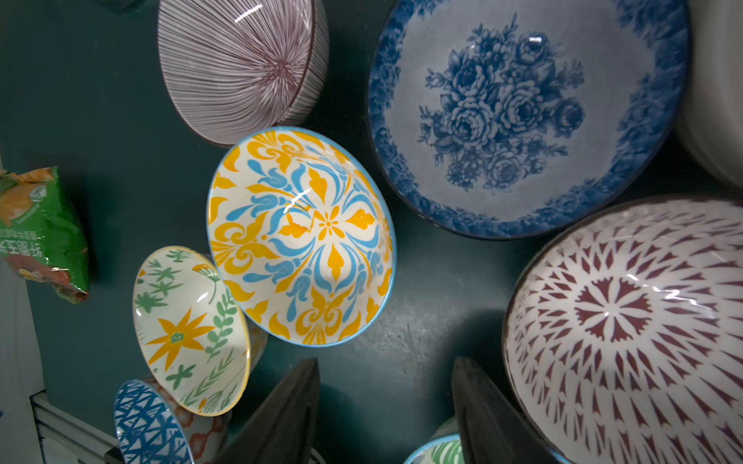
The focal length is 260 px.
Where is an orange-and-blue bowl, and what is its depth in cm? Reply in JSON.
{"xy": [301, 237], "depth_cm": 20.1}
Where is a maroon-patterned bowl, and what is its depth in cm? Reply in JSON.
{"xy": [627, 321], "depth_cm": 13.9}
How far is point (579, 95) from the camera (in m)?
0.14
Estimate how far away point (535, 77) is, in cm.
14.2
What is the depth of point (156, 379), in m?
0.22
